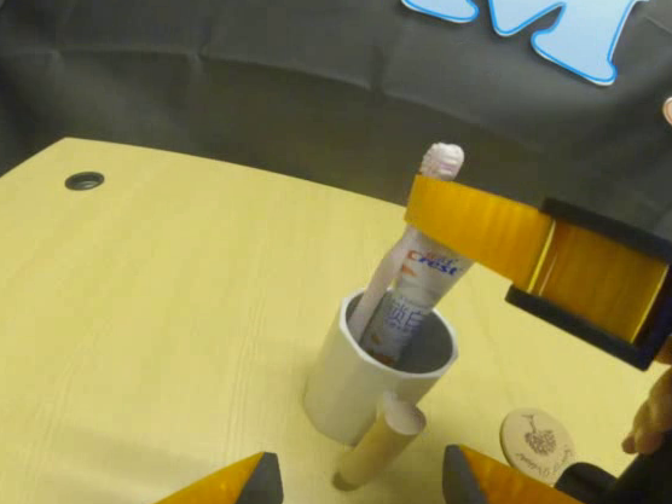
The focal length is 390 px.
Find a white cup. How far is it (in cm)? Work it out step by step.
Pixel: (349, 380)
Endpoints: (321, 347), (426, 392)
Size in the image = sqrt((426 - 321)^2 + (392 - 347)^2) = 114 px
True size: about 7.2 cm
Depth = focal length * true size / size in the image = 390 * 7.2 / 114 = 24.6 cm
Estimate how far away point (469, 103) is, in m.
0.551
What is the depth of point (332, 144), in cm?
60.4
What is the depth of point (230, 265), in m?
0.403
